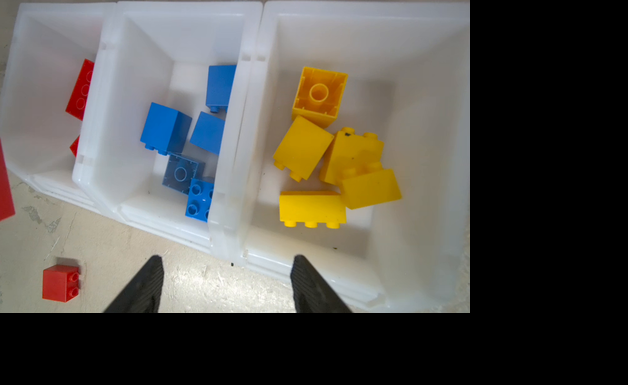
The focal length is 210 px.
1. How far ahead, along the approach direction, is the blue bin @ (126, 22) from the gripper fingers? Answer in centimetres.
13.7 centimetres.
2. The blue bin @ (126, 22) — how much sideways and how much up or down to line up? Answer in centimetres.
Left: 8.0 centimetres and up: 9.8 centimetres.
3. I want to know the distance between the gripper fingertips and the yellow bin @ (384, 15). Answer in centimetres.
15.2 centimetres.
